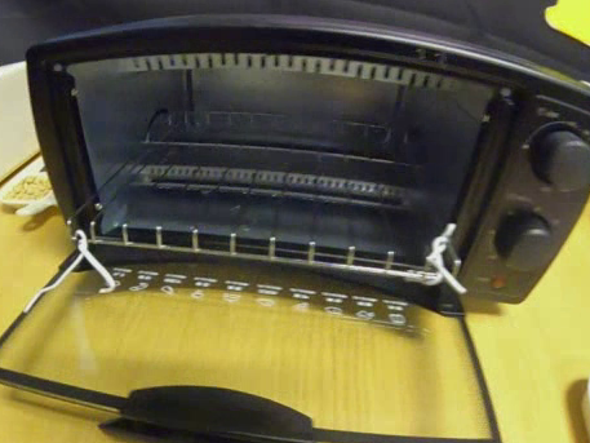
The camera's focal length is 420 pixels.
What distance is the black toaster oven @ (533, 206) from the camera at, in centimetres? A rough figure will do. Just the number. Answer: 24
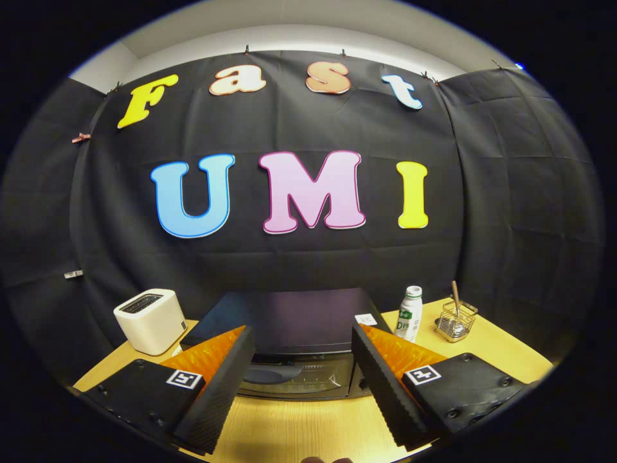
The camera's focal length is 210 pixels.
What distance is the toaster oven @ (298, 347) from the camera at, in centimetres? A rough figure will do. Just the number. Answer: 25
